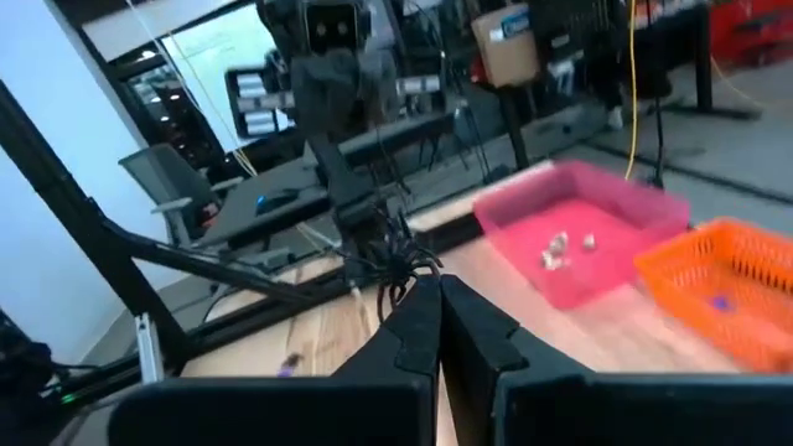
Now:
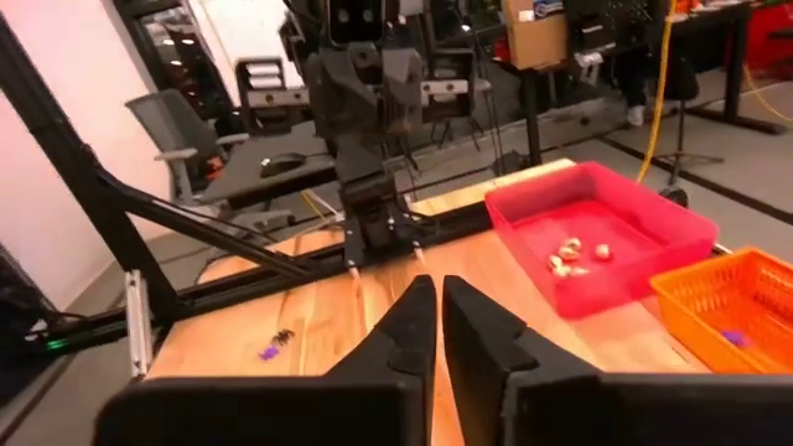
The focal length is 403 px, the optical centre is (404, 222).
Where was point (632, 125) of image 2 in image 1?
[613, 128]
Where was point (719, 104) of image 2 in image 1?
[692, 99]
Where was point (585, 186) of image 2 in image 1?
[566, 183]
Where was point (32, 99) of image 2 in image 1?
[38, 160]
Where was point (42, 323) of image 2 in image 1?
[56, 378]
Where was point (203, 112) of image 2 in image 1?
[195, 162]
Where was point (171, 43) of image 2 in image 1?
[159, 101]
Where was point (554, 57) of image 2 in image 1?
[528, 71]
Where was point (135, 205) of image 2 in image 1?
[140, 249]
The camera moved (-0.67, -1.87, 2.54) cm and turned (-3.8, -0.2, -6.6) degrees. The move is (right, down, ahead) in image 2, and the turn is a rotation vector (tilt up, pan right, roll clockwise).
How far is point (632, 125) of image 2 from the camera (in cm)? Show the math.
In image 1: (613, 128)
Lens distortion: small
Corrected for the turn = (613, 128) rotated by (3.8, 0.2, 6.6) degrees = (629, 125)
Disparity in x = 629 - 632 = -3 px, too small to triangulate
Depth by eye ≈ 306.4 cm
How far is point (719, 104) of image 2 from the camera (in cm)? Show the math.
In image 1: (692, 99)
Lens distortion: small
Corrected for the turn = (692, 99) rotated by (3.8, 0.2, 6.6) degrees = (714, 104)
Disparity in x = 714 - 719 = -5 px, too small to triangulate
Depth by eye ≈ 291.7 cm
